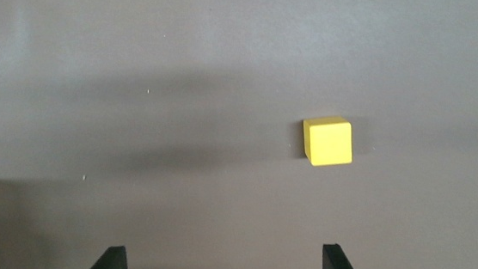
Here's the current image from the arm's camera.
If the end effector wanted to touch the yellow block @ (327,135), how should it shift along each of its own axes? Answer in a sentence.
The hand-frame displacement from the fingertips to the yellow block @ (327,135) is 109 millimetres right, 26 millimetres up and 236 millimetres forward.
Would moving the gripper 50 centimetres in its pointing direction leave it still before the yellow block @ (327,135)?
No
